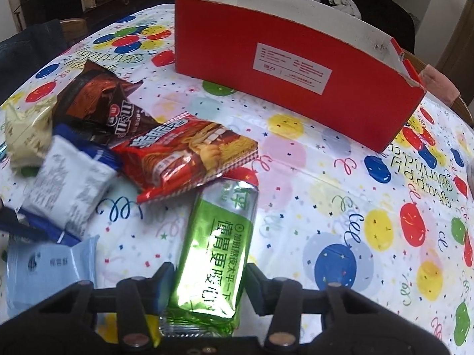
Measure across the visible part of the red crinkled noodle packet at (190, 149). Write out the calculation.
Actual size ≈ 8.4 cm
Opposite edges: (129, 179), (232, 130)
Apparent size = √((232 - 129)² + (179 - 130)²) = 114 px
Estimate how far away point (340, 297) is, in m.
0.079
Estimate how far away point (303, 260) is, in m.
0.177
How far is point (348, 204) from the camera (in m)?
0.205
